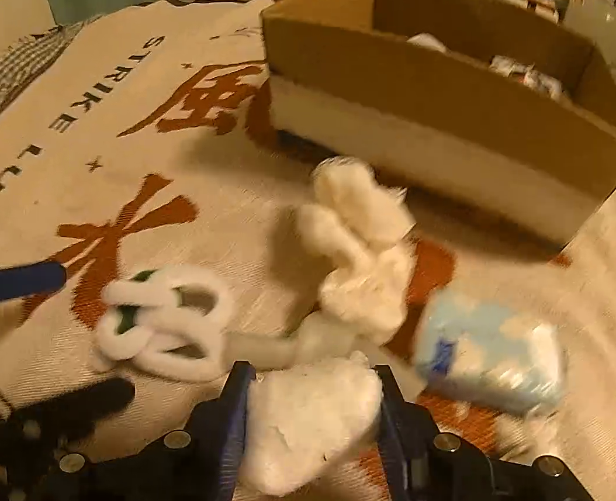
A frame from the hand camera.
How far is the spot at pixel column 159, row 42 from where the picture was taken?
about 44.6cm
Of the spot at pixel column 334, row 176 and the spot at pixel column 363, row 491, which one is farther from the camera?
the spot at pixel column 334, row 176
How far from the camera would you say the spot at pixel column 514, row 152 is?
about 16.1cm
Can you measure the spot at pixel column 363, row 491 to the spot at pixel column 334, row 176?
about 13.9cm
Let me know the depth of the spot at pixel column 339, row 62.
about 17.2cm
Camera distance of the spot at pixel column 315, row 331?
about 15.0cm
